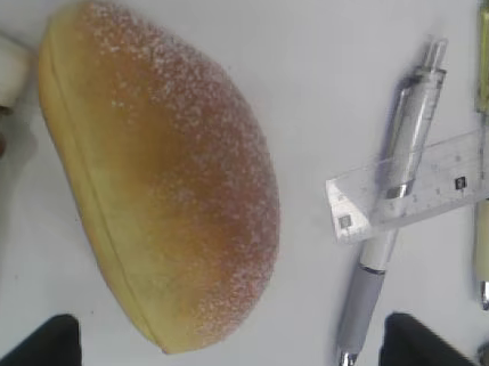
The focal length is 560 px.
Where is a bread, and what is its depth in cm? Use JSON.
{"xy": [159, 139], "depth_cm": 15.0}
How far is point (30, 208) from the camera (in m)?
0.205
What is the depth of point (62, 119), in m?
0.156
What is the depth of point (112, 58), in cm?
15.1
